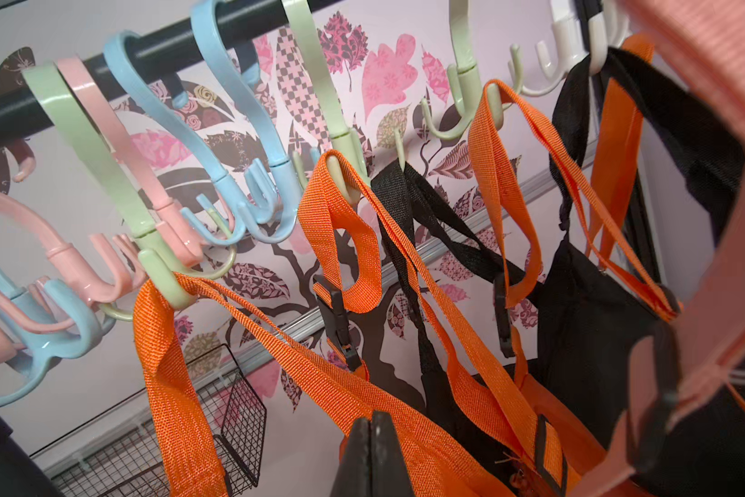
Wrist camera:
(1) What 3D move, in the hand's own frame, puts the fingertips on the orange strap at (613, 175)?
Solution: right 8.8 in, up 1.1 in, forward 8.5 in
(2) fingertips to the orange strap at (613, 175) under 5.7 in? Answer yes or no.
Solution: no
